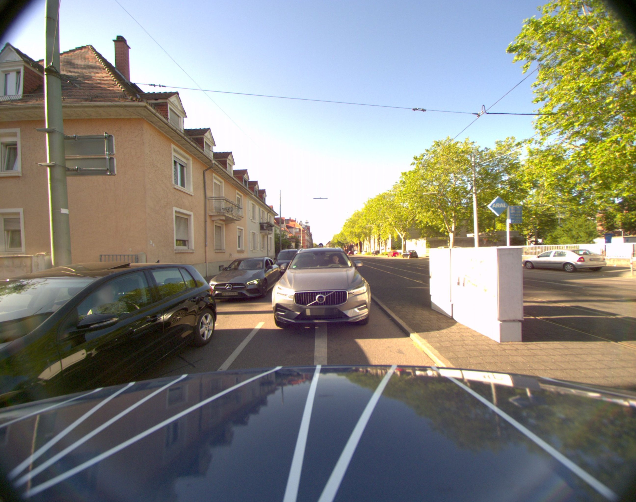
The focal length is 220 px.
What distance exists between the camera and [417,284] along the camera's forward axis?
31.9 ft

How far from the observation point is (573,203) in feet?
126

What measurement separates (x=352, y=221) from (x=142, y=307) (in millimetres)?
75853

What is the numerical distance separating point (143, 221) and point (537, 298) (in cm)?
1420

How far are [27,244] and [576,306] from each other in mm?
19013

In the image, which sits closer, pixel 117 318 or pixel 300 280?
pixel 117 318

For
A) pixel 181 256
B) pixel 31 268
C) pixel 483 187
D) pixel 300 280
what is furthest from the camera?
pixel 483 187

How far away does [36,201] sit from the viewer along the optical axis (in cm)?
919

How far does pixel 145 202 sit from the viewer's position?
9.30 meters

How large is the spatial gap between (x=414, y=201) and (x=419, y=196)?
1.01 meters

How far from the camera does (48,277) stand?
593cm

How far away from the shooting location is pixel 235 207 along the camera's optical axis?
16.3m

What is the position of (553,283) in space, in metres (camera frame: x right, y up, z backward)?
(9.27, -1.20, -8.83)

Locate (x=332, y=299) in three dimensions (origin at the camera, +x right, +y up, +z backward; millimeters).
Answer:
(220, -783, -3760)

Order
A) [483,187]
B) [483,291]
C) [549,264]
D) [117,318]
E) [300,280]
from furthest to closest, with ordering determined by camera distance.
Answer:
[483,187]
[549,264]
[300,280]
[483,291]
[117,318]

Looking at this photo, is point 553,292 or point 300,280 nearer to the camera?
point 300,280

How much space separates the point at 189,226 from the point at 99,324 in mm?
11382

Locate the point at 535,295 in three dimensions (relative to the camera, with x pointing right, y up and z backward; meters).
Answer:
(6.69, -1.31, -6.92)

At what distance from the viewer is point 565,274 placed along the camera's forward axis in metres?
13.9

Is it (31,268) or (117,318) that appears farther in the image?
(31,268)

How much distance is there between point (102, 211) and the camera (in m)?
9.20

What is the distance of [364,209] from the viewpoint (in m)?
64.9

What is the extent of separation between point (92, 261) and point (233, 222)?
8.58m
